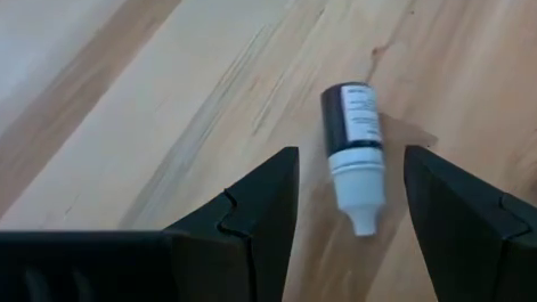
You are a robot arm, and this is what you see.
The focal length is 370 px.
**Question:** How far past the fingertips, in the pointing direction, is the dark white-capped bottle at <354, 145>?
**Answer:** 7 mm.

